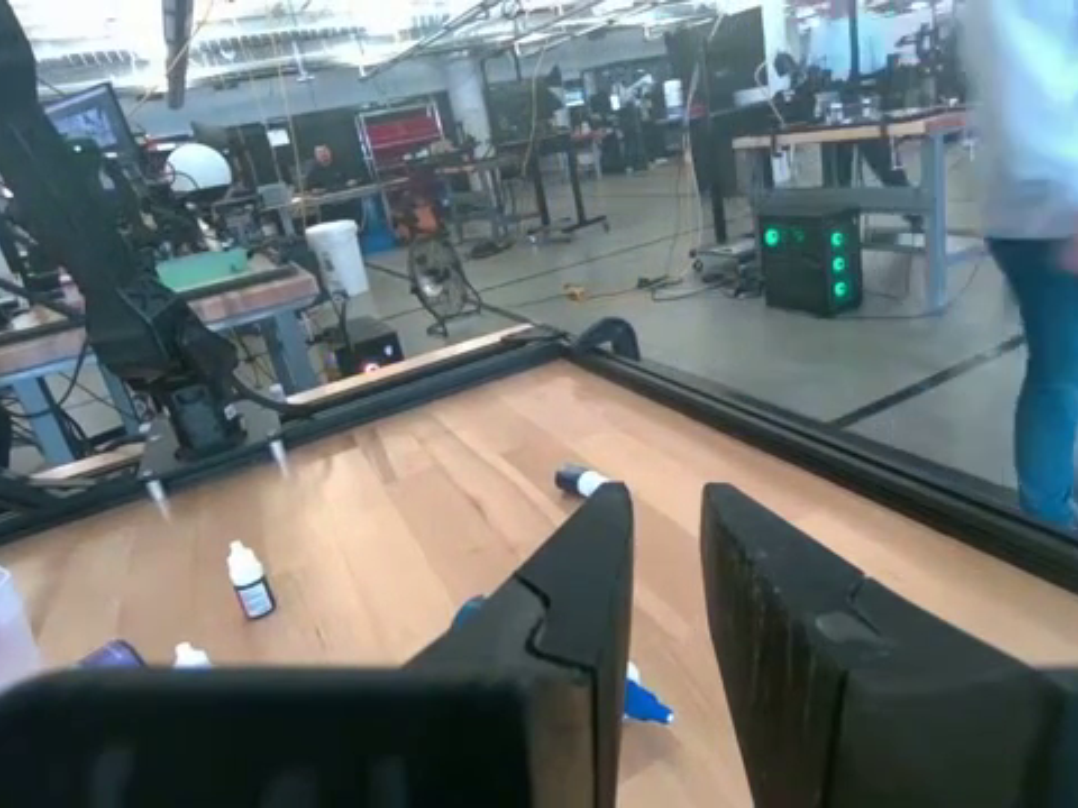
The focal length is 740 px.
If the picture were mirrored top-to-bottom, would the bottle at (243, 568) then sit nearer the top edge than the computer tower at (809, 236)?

Yes

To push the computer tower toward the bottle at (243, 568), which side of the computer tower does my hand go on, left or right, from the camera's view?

Right

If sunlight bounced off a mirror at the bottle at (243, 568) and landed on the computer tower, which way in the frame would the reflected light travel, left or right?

Right

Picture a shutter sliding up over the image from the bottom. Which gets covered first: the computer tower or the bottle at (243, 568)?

The bottle

